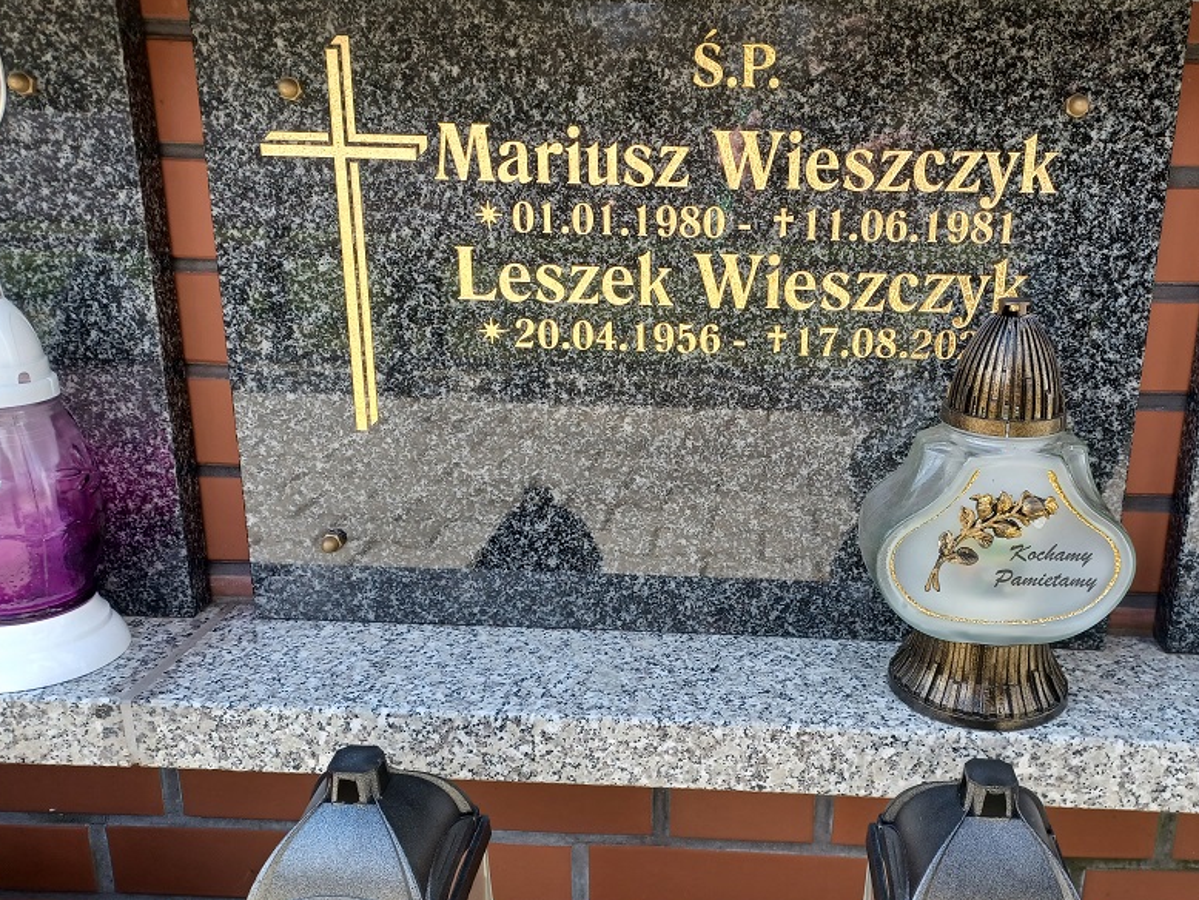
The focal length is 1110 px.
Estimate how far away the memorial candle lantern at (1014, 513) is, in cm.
69.0
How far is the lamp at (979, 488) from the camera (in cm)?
69.0
